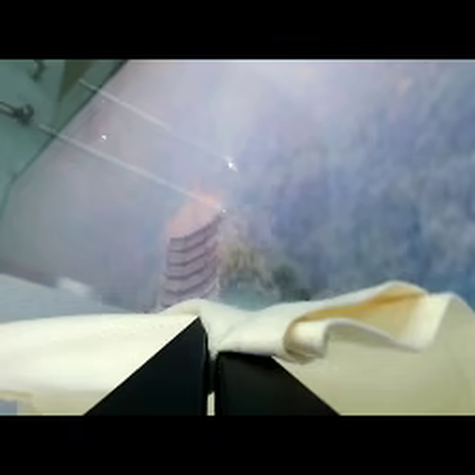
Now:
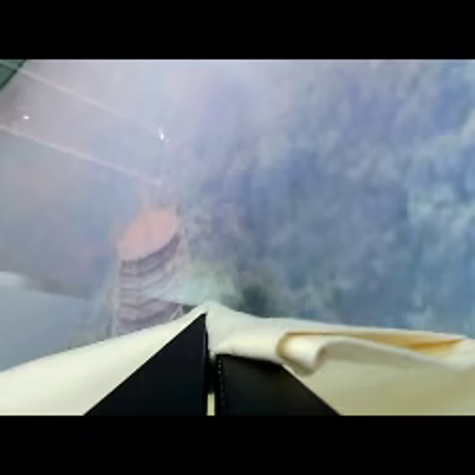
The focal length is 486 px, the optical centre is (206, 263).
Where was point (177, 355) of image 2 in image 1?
on the gripper
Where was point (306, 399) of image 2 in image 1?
on the gripper
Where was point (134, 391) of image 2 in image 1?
on the gripper
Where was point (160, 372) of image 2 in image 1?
on the gripper
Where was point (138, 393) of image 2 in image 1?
on the gripper
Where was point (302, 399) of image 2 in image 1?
on the gripper
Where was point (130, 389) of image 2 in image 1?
on the gripper
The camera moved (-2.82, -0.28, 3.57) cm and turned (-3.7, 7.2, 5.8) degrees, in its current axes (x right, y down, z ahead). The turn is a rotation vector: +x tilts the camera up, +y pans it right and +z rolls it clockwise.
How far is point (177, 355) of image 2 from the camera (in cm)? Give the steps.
In image 1: it moves with the camera, so can't triangulate
Depth: about 15.9 cm
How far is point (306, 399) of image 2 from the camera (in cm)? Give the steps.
In image 1: it moves with the camera, so can't triangulate
Depth: about 12.8 cm
